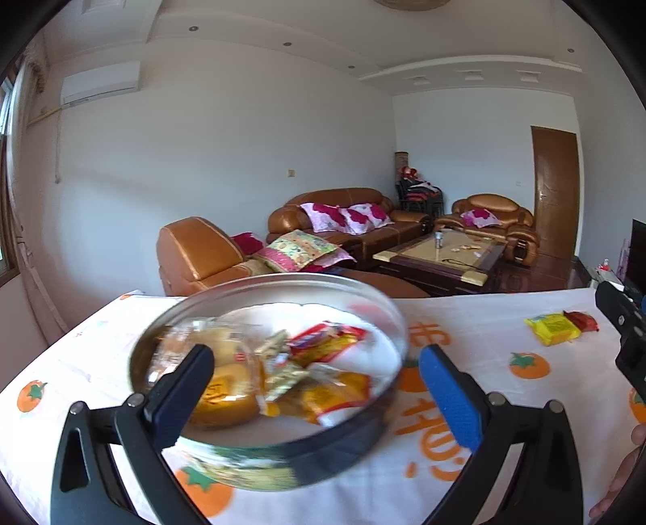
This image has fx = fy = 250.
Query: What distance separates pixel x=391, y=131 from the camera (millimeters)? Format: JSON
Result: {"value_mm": 3851}
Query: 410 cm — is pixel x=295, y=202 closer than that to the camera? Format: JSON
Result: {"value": true}
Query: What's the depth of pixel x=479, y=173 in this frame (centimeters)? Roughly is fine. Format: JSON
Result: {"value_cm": 310}
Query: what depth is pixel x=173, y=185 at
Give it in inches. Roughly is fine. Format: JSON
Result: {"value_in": 74}
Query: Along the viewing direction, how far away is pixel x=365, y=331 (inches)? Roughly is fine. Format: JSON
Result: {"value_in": 11}
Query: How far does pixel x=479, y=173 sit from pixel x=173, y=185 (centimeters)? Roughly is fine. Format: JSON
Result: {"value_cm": 422}
